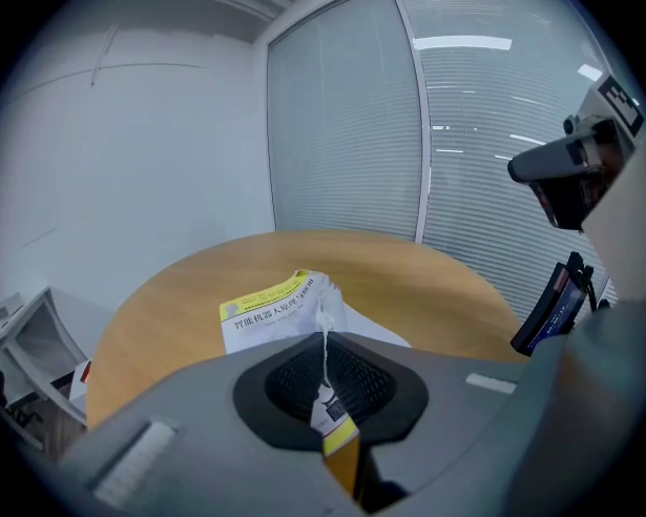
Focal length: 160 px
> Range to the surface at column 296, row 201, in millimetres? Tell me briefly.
Estimated at 1097 mm.
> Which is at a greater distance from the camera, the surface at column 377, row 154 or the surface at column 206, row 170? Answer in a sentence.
The surface at column 206, row 170 is the farther one.
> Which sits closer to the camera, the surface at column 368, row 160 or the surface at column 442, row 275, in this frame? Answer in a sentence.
The surface at column 442, row 275 is closer to the camera.
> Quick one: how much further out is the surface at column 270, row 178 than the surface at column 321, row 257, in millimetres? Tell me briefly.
Around 703 mm deeper.
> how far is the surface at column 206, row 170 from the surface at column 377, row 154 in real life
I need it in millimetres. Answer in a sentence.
That's roughly 1236 mm.
